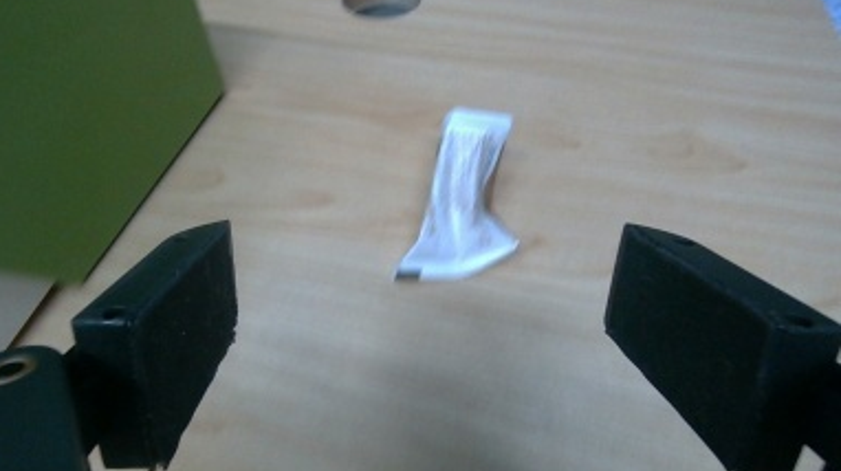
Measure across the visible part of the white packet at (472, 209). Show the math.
True size ≈ 6.8 cm
Endpoints: (450, 279), (503, 116)
Size in pixels = sqrt((503 - 450)^2 + (279 - 116)^2) = 171 px
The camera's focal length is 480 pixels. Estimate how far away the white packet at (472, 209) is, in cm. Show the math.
Distance from the camera = focal length * true size / size in pixels = 480 * 6.8 / 171 = 19.1 cm
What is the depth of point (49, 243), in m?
0.16
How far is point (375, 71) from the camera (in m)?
0.25
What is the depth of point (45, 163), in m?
0.15
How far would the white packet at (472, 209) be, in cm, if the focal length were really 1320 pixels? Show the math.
Distance from the camera = focal length * true size / size in pixels = 1320 * 6.8 / 171 = 52.5 cm
